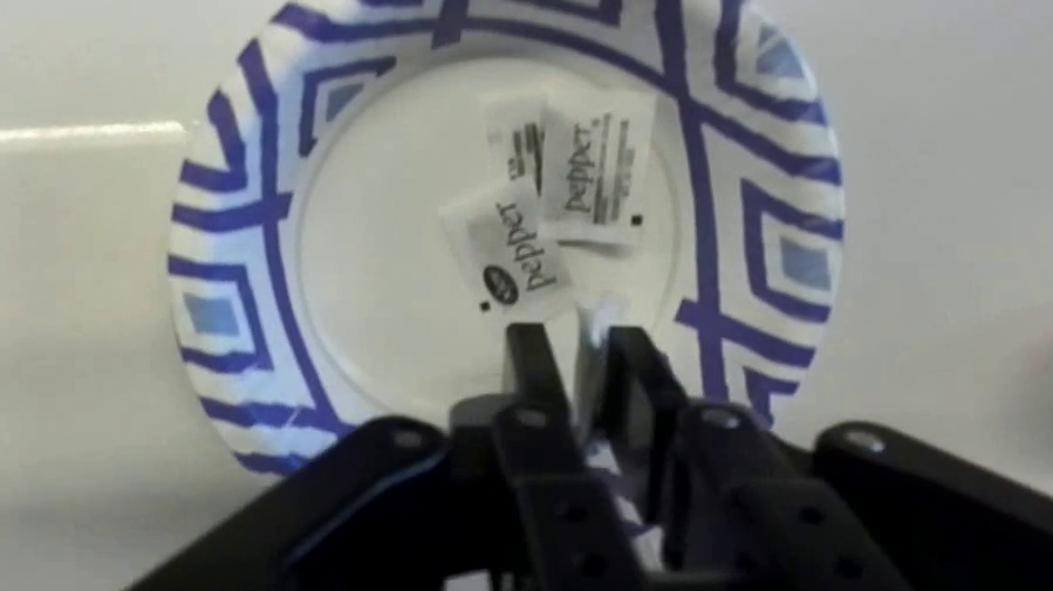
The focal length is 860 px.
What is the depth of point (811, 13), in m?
0.214
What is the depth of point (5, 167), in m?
0.203
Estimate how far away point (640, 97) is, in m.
0.202
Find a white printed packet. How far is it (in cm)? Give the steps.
Pixel: (508, 256)
Opposite edges: (461, 276), (549, 238)
Size in pixels = sqrt((549 - 461)^2 + (276 - 238)^2) = 96 px
Actual size ≈ 2.4 cm
Depth = focal length * actual size / size in pixels = 860 * 2.4 / 96 = 21.5 cm
